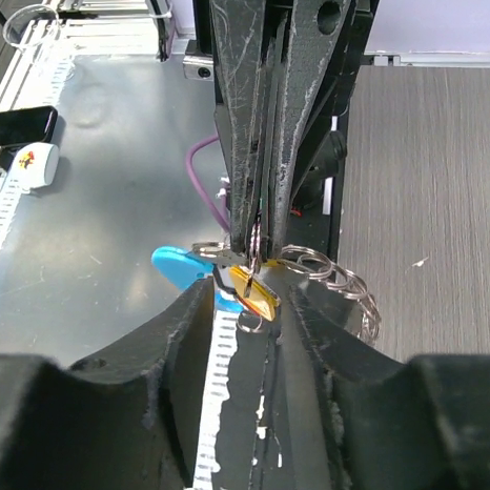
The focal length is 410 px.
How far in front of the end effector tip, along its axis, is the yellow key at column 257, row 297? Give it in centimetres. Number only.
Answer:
0.8
